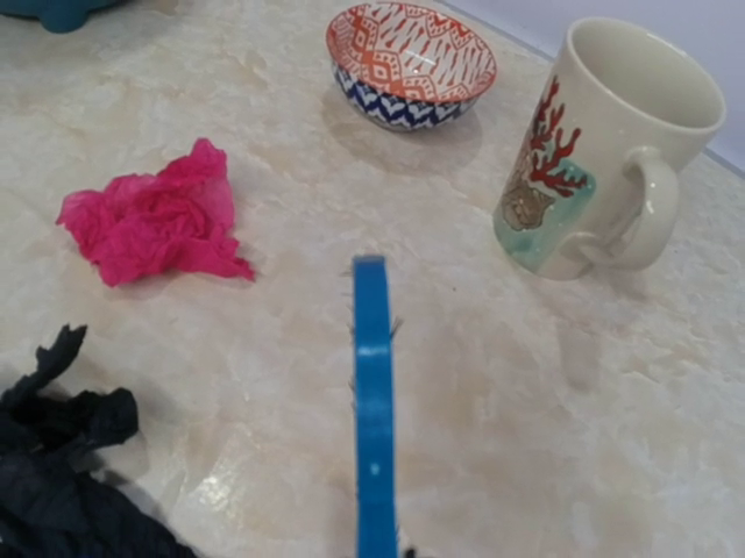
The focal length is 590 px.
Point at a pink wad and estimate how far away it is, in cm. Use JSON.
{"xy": [151, 226], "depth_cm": 29.8}
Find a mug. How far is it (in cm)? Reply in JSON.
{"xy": [630, 107], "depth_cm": 24.9}
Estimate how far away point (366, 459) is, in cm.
11.3
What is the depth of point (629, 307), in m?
0.36
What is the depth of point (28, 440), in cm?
22.4
